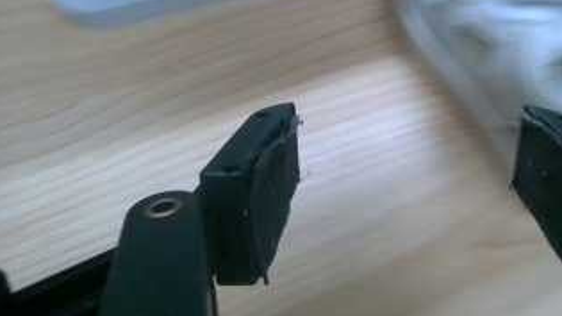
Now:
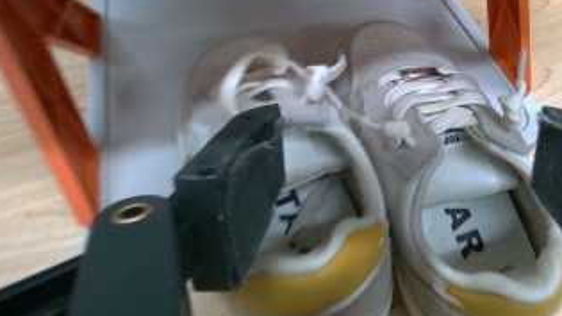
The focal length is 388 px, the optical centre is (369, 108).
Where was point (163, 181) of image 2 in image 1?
out of view
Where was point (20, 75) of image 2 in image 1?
out of view
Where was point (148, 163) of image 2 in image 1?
out of view
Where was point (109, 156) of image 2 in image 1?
out of view
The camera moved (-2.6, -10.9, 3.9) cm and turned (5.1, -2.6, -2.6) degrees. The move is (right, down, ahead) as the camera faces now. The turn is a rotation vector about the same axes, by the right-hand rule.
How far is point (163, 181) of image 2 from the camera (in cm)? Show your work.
Match in image 1: out of view, so can't triangulate
Estimated depth ~ 19.0 cm
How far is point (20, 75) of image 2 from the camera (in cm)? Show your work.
Match in image 1: out of view, so can't triangulate
Estimated depth ~ 14.7 cm
